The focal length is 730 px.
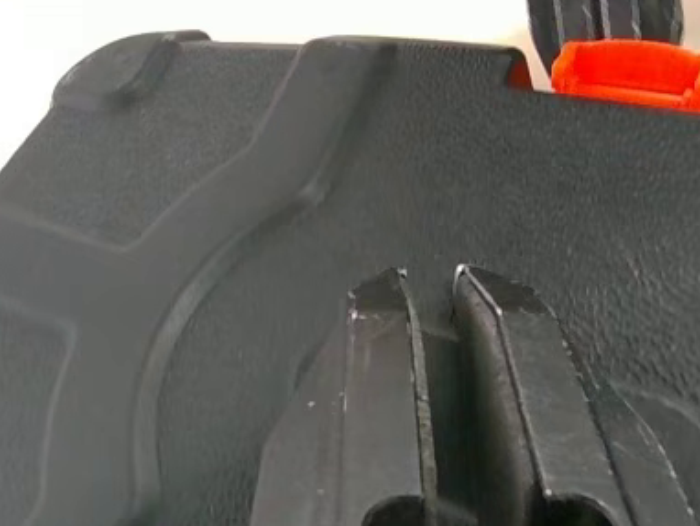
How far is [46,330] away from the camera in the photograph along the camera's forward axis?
5.36 inches

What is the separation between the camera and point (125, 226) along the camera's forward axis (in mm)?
144

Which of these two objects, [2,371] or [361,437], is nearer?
[361,437]

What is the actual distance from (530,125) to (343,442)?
0.264 ft

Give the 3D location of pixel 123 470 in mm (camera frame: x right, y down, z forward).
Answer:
(-35, 32, 114)

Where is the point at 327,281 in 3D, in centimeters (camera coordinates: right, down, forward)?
(-0.4, 0.3, 12.0)

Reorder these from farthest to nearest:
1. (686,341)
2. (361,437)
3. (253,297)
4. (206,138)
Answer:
(206,138) > (253,297) > (686,341) > (361,437)

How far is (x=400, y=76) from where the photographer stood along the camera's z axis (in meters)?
0.139

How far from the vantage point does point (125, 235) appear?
0.142 meters

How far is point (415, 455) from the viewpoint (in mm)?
62

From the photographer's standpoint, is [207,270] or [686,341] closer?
[686,341]

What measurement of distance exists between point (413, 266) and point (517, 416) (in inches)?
2.12

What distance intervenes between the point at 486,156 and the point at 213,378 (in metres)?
0.059

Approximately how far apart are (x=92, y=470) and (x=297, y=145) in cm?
6.7

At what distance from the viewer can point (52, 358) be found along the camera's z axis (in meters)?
0.131

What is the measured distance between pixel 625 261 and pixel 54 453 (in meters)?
0.096

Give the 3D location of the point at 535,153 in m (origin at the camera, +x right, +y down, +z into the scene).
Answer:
(0.032, -0.019, 0.123)

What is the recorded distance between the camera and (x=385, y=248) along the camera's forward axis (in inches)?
4.75

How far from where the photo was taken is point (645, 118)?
0.392ft

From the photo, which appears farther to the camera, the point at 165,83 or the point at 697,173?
the point at 165,83

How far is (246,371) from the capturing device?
0.114m

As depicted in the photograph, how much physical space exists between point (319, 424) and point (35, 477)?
7.6cm

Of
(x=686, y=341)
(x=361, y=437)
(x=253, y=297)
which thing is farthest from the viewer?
(x=253, y=297)
